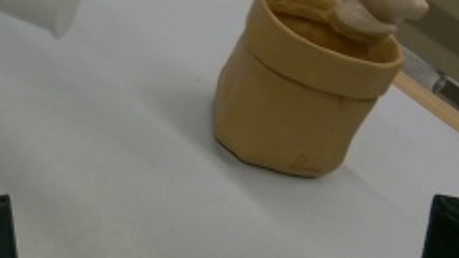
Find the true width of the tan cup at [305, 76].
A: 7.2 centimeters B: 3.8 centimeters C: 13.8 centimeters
A
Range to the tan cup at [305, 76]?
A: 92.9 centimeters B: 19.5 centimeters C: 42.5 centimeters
B
